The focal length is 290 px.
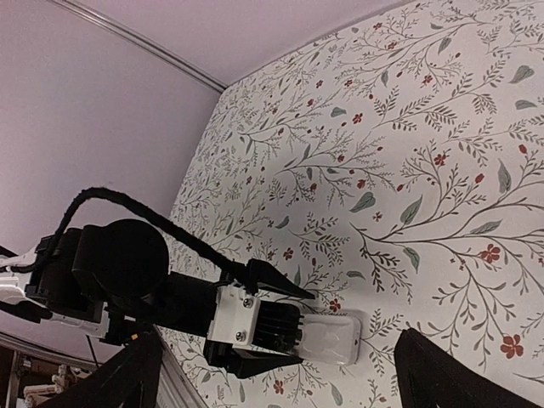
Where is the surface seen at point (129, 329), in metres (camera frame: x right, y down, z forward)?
(-0.349, 0.307, 0.600)

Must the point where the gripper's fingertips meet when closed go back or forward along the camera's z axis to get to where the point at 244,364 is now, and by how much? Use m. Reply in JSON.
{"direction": "forward", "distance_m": 0.145}

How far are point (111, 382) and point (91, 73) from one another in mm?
922

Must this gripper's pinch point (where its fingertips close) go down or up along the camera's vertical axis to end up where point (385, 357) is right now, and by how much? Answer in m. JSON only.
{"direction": "down", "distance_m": 0.084}

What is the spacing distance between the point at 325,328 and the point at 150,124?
2.618ft

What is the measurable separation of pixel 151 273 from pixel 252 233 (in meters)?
0.278

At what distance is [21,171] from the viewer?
23.76 inches

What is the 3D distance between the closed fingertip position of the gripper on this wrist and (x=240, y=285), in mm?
164

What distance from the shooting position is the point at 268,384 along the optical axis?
12.08 inches

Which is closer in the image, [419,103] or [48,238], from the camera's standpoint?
[48,238]

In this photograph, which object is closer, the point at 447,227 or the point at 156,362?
the point at 156,362

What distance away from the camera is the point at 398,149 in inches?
11.63

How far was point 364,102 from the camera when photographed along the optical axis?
1.191ft

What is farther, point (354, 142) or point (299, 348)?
point (354, 142)

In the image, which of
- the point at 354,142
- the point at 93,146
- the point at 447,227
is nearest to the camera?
the point at 447,227

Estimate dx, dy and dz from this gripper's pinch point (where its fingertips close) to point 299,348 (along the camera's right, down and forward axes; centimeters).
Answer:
(2.5, 9.5, 17.7)

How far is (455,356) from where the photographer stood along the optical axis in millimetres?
174

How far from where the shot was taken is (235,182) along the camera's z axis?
563 mm

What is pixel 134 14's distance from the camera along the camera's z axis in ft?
2.129

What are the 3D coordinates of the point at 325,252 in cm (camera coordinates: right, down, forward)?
(5.9, 5.7, 32.5)

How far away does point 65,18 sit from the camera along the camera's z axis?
612mm

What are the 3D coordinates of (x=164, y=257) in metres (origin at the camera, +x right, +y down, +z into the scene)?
(-0.076, 0.038, 0.189)

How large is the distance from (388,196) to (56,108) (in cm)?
87.3

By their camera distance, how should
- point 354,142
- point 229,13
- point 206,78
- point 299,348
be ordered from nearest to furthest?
point 299,348
point 354,142
point 229,13
point 206,78

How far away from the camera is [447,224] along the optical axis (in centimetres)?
22.3

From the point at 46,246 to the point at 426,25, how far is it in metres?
0.535

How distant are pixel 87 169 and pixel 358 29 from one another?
778 mm
